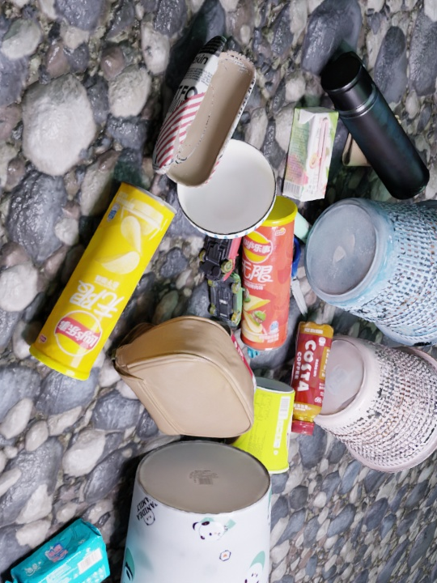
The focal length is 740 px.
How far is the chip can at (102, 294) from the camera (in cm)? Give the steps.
Opposite edges: (152, 194), (54, 370)
True span across the line of sight ≈ 22.0 cm
Span in the image = √((152 - 54)² + (370 - 194)²) = 201 px
Distance from the camera = focal length × true span / span in the image = 740 × 22.0 / 201 = 81.0 cm
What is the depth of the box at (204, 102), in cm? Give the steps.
Opposite edges: (233, 50), (175, 182)
True span across the line of sight ≈ 16.1 cm
Span in the image = √((233 - 175)² + (182 - 50)²) = 144 px
Distance from the camera = focal length × true span / span in the image = 740 × 16.1 / 144 = 82.7 cm
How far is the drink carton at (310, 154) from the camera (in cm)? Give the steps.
Opposite edges: (316, 107), (302, 201)
True span across the line of sight ≈ 13.1 cm
Span in the image = √((316 - 302)² + (201 - 107)²) = 95 px
Distance from the camera = focal length × true span / span in the image = 740 × 13.1 / 95 = 102.0 cm
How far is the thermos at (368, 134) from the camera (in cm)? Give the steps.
Opposite edges: (331, 58), (416, 195)
True span across the line of sight ≈ 23.0 cm
Span in the image = √((416 - 331)² + (195 - 58)²) = 161 px
Distance from the camera = focal length × true span / span in the image = 740 × 23.0 / 161 = 105.7 cm
